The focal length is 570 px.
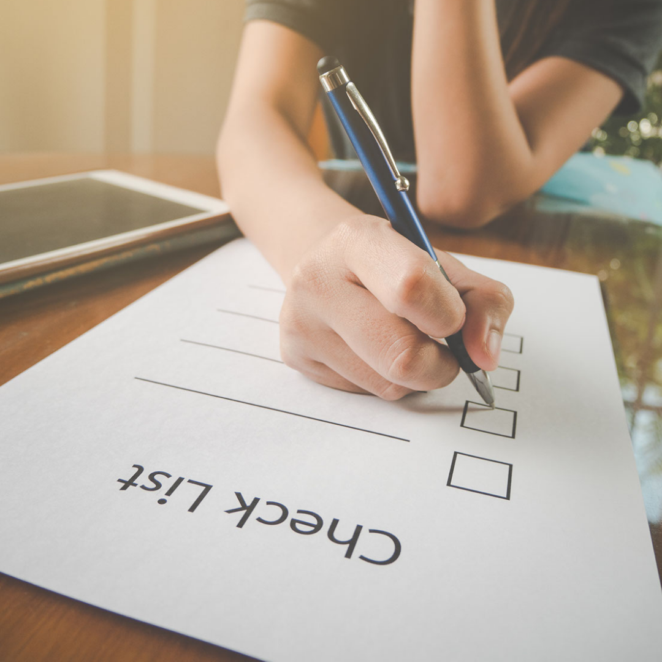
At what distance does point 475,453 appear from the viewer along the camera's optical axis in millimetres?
271

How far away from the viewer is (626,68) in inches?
28.0

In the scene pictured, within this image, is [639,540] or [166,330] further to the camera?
[166,330]

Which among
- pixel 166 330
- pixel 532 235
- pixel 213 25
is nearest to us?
pixel 166 330

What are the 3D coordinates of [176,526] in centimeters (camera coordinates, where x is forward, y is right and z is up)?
(22, -6, -7)

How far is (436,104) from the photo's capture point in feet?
1.94

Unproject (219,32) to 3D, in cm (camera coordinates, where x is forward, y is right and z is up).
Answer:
(235, -46, 124)

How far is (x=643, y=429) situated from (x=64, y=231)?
416 mm

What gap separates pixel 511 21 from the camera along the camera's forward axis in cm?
77

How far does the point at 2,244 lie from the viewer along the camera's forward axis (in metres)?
0.39

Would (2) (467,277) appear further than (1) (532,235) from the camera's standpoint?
No

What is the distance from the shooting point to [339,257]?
0.30m

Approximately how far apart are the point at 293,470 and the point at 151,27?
233cm

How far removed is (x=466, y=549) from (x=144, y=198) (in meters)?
0.45

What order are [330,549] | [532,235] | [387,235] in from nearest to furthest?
[330,549], [387,235], [532,235]

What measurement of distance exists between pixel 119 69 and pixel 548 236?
1.99m

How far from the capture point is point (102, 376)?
12.2 inches

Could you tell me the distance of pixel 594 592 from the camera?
20cm

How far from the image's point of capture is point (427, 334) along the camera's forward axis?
0.28 metres

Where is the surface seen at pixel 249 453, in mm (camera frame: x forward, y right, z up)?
(259, -37, -56)

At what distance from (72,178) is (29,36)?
1.70 m

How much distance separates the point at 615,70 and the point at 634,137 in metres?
1.83
